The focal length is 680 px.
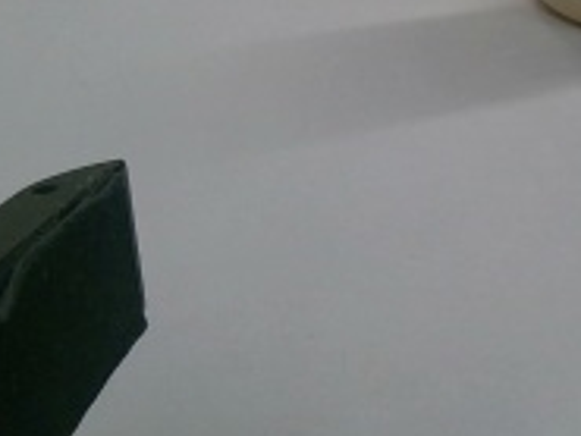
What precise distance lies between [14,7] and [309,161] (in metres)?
0.21

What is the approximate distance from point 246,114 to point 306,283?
0.333 ft

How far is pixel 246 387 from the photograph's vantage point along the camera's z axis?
185mm

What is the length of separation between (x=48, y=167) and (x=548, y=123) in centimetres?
19.6

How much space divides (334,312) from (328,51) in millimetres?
167

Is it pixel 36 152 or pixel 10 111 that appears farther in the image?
pixel 10 111

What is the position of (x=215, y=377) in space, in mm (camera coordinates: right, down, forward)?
(-19, 42, 188)

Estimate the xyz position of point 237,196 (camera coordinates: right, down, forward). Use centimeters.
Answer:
(-1.8, -0.8, 24.6)

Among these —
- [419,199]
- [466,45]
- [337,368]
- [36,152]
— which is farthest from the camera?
[466,45]

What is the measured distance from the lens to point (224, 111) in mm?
289

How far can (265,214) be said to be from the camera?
0.778ft

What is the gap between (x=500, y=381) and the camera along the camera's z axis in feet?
0.59

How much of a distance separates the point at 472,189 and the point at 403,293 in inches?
2.32

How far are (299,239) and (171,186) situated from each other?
55 mm

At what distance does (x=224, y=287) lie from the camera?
21.3 centimetres

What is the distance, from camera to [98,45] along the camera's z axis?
33.9 centimetres

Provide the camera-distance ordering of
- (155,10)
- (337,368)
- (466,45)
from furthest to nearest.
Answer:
(155,10) → (466,45) → (337,368)

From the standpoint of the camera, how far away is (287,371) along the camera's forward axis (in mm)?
187

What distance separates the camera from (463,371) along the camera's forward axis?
0.18m

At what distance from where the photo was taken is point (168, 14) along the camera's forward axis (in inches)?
14.38

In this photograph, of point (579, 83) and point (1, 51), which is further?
point (1, 51)

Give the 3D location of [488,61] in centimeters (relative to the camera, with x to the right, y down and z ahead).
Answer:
(9.6, -7.6, 31.6)
